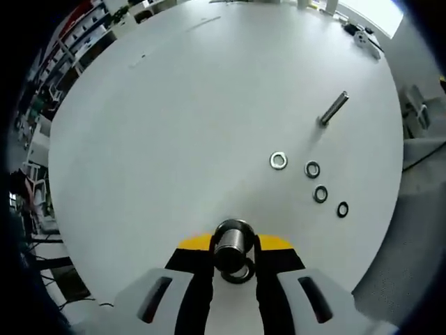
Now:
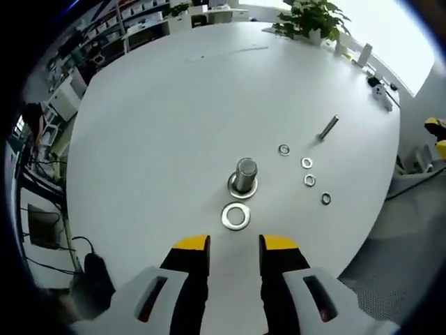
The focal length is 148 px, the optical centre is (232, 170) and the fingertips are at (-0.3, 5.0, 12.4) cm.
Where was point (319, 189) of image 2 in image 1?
[333, 200]
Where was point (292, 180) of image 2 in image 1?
[297, 201]
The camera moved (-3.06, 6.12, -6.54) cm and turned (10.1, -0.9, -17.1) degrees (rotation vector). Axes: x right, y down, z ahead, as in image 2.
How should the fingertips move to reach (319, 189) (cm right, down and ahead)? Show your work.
Same point in image 1: (333, 200)
Lens distortion: too large to triangulate
Depth ≈ 19.1 cm
Right of the camera ≈ 12.9 cm
Down from the camera ≈ 2.9 cm
From the fingertips = (right, down, depth) − fingertips = (12.9, 2.9, 19.1) − (-0.3, 5.0, 12.4) = (13.2, -2.1, 6.7) cm
If I closed now, would that point be between the fingertips? no
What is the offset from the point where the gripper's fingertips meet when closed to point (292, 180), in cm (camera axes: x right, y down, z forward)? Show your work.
Same point in image 1: (297, 201)
Lens distortion: small
Corrected for the turn = (297, 201) rotated by (-10.1, 0.9, 17.1) degrees = (287, 250)
Disparity in y = 250 − 180 = 70 px
Pixels from centre = 250 − 170 = 80 px
Depth = (focal length × move down − pixels from centre × move ahead) / disparity = (148 × 6.12 − 80 × (-6.54)) / 70 = (905.76 − (-523.2)) / 70 = 1428.96 / 70 = 20.4 cm
Right of the camera ≈ 8.8 cm
Down from the camera ≈ 1.5 cm
From the fingertips = (right, down, depth) − fingertips = (8.8, 1.5, 20.4) − (-0.3, 5.0, 12.4) = (9.1, -3.5, 8.0) cm
If I closed now, would that point be between the fingertips? no
